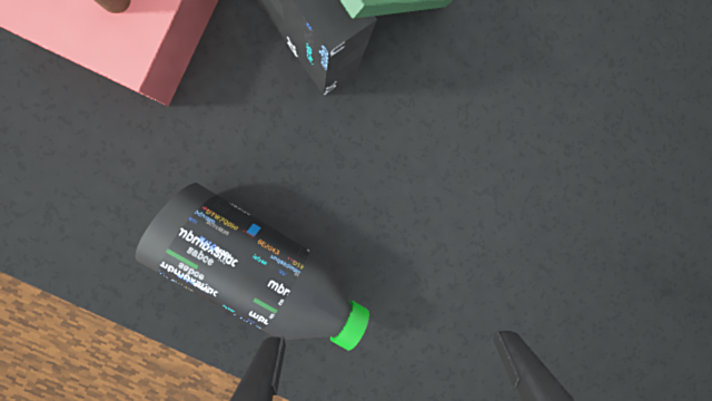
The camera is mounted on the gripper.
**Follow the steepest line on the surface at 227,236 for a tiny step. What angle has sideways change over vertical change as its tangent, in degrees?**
55

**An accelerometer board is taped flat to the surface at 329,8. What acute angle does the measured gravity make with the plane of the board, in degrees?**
90

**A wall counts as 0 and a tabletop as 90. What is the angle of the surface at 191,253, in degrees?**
90

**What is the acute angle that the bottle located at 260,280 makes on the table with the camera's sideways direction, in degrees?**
33

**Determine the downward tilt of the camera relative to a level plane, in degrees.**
82

